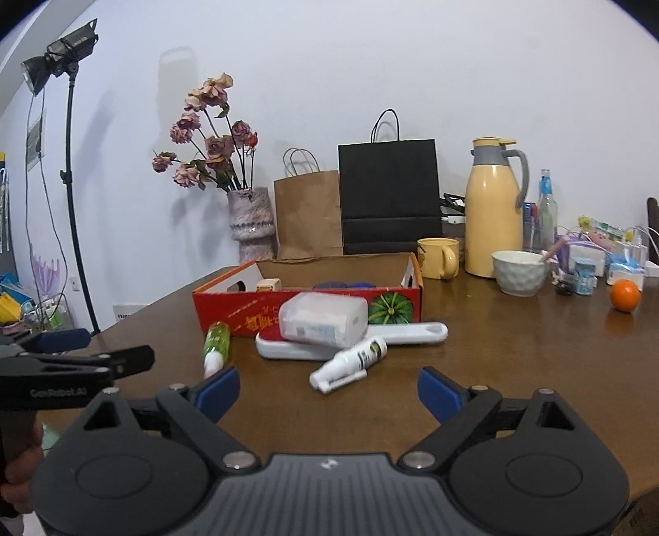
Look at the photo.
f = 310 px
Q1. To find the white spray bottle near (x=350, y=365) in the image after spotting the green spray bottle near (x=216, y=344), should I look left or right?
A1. right

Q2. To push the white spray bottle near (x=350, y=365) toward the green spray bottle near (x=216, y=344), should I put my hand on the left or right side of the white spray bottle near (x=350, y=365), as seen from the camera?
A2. right

